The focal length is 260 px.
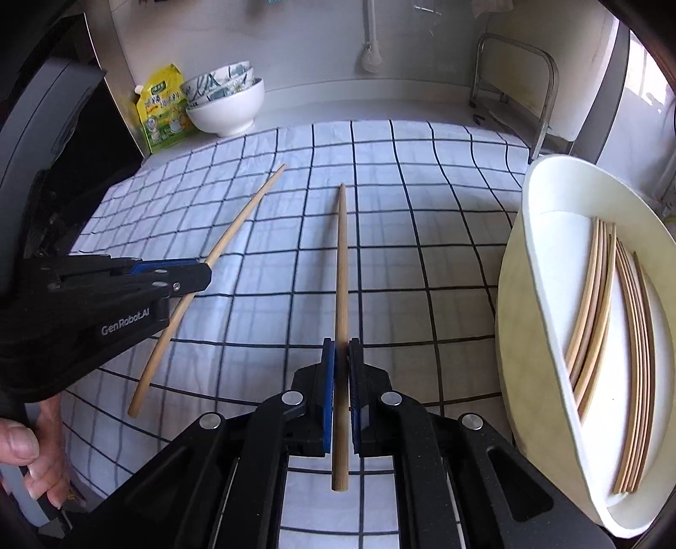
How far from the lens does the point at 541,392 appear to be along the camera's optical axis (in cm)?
7.2

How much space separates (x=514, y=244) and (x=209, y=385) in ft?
0.667

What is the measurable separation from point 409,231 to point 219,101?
0.325m

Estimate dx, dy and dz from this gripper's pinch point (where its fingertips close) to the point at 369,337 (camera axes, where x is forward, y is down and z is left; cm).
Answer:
(3.2, -0.6, -1.8)

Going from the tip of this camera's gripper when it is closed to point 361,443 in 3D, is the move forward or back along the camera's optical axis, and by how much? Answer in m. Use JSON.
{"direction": "back", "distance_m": 0.065}

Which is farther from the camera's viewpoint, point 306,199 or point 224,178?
point 224,178

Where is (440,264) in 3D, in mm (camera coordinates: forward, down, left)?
(183, -18, -76)

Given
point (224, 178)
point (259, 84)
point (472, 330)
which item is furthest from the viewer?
point (259, 84)

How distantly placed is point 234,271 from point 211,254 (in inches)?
1.14

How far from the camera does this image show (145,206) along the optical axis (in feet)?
0.910

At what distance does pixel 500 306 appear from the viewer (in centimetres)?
13.2

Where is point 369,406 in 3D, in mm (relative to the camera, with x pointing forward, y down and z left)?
(77, 38, -10)

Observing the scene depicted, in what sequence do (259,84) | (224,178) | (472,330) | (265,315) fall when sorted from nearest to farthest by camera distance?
(472,330), (265,315), (224,178), (259,84)

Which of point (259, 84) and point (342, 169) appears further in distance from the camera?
point (259, 84)

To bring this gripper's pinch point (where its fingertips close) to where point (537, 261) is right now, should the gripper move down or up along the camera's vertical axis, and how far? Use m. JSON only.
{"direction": "up", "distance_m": 0.047}

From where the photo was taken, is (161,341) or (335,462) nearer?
(335,462)

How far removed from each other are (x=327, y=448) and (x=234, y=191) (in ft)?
0.876

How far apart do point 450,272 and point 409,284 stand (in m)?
0.034

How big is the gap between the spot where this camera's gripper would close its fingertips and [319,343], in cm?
3.6

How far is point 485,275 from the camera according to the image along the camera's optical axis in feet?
0.569

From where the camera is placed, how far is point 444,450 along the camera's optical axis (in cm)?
6.2

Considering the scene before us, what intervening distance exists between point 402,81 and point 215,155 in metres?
0.344

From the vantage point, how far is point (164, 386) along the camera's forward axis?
150 millimetres

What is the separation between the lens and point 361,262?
191 mm

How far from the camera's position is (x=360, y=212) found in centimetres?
21.8

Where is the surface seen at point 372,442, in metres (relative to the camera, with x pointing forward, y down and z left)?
(0.065, 0.044, -0.010)

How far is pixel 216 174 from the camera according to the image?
11.02 inches
